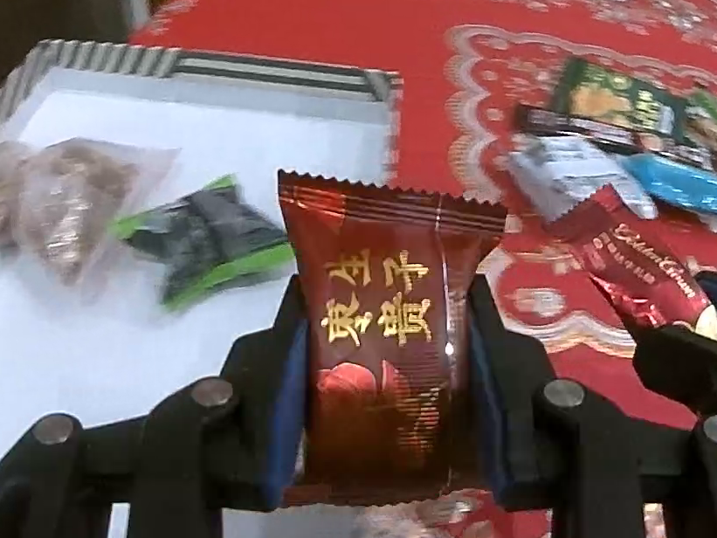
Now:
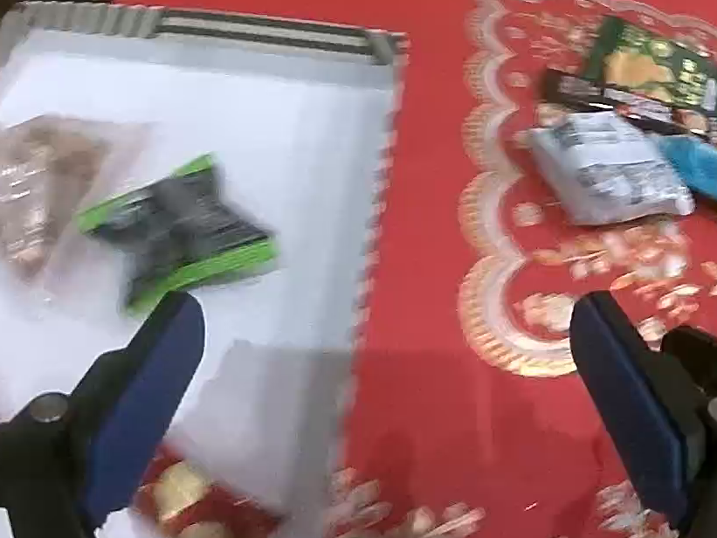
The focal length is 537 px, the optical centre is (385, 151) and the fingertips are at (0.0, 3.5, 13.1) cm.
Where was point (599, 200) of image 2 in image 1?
[572, 205]
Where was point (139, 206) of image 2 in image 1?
[176, 212]
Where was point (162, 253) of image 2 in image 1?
[201, 252]
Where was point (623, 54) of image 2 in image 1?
[586, 89]
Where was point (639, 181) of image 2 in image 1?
[607, 189]
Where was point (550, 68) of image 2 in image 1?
[522, 104]
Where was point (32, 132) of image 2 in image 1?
[68, 150]
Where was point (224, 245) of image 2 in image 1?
[255, 246]
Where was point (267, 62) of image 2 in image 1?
[276, 98]
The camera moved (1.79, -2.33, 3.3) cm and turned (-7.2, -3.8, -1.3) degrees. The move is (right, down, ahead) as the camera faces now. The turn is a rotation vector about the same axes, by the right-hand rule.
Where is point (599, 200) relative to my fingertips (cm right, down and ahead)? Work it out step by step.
In image 1: (572, 205)
Lens distortion: small
Without the rotation = (572, 205) rotated by (7.2, 3.8, 1.3) degrees = (611, 143)
Shift in y = 143 − 200 = -57 px
Pixels from centre = 143 − 151 = -8 px
Depth = (focal length × move down − pixels from centre × move ahead) / shift = (537 × (-2.33) − (-8) × 3.3) / (-57) = (-1251.21 − (-26.4)) / (-57) = -1224.81 / (-57) = 21.5 cm
Right of the camera ≈ 9.1 cm
Down from the camera ≈ 2.1 cm
Offset = (right, down, depth) − fingertips = (9.1, 2.1, 21.5) − (0.0, 3.5, 13.1) = (9.1, -1.4, 8.4) cm
Between the fingers? no
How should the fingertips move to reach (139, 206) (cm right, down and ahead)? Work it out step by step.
In image 1: (176, 212)
Lens distortion: too large to triangulate
Depth ≈ 17.7 cm
Right of the camera ≈ -8.8 cm
Down from the camera ≈ 2.0 cm
Offset = (right, down, depth) − fingertips = (-8.8, 2.0, 17.7) − (0.0, 3.5, 13.1) = (-8.8, -1.5, 4.6) cm
Between the fingers? no
